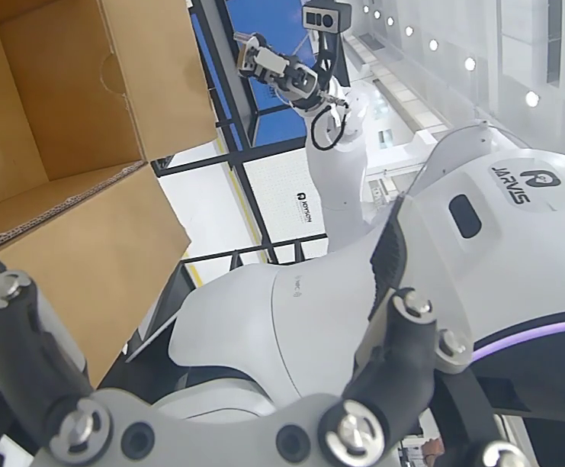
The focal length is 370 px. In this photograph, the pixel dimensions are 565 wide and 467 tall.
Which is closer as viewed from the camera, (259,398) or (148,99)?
(148,99)

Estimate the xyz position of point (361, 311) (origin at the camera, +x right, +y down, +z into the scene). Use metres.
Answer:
(0.094, 0.094, 0.486)

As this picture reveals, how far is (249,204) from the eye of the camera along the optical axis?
368.7cm

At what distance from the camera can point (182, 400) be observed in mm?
552

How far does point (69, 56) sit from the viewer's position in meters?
0.392

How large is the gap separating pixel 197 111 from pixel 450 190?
1.129 feet

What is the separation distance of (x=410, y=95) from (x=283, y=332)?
20.123 feet

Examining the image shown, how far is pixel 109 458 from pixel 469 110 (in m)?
5.867

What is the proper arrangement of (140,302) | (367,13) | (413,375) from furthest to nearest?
(367,13) > (140,302) > (413,375)

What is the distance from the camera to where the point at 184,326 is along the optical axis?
0.601 m

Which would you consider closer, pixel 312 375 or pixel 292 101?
pixel 312 375

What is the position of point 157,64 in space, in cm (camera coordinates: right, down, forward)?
(-16.2, -22.2, 44.0)

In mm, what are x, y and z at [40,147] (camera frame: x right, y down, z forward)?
(-324, -112, 435)

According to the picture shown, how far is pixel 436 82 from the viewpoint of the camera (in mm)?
5479

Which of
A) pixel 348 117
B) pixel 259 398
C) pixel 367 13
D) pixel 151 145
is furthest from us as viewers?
pixel 367 13

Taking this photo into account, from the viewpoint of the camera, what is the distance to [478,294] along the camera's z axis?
0.388 m

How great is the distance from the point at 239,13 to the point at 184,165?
2.213 meters

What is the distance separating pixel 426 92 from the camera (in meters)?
5.661

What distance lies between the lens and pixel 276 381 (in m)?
0.513

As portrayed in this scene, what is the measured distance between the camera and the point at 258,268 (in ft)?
2.025

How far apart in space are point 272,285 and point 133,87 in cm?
34.1

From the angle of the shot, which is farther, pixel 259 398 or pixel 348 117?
pixel 348 117

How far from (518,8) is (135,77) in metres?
5.013
